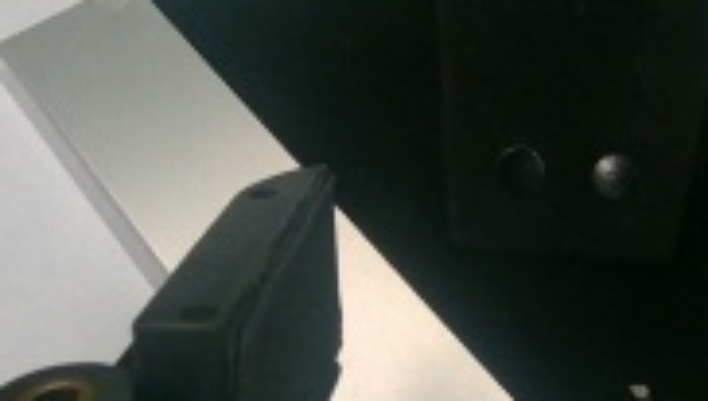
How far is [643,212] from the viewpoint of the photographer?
138mm

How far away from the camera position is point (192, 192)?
0.161 metres

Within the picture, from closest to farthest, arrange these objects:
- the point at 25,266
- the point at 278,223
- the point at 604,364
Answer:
the point at 278,223 < the point at 604,364 < the point at 25,266

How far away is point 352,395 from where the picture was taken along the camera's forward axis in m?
0.140

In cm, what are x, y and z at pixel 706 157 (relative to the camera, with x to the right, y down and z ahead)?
(6.7, -0.8, 15.4)

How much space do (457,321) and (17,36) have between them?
0.107m

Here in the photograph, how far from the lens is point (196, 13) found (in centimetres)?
18.2

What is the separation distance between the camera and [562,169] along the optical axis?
0.137 metres

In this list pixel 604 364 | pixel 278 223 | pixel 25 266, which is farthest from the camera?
pixel 25 266

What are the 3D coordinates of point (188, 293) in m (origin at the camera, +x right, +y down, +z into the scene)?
(-0.013, 0.008, 0.074)

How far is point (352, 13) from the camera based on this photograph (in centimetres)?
17.9

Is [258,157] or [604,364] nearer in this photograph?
[604,364]

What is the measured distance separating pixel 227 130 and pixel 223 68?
0.015 m

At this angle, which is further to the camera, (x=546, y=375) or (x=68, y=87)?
(x=68, y=87)

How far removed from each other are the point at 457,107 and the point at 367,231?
0.100 ft

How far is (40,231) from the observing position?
0.530 ft

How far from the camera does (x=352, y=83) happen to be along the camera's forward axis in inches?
6.67

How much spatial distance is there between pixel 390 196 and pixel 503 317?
0.031m

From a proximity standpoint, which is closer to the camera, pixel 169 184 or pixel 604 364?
pixel 604 364

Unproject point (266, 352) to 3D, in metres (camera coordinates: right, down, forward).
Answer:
(-0.007, 0.013, 0.075)

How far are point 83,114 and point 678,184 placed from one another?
0.111 meters

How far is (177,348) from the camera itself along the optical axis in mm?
69

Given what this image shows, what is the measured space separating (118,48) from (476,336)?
0.306 ft
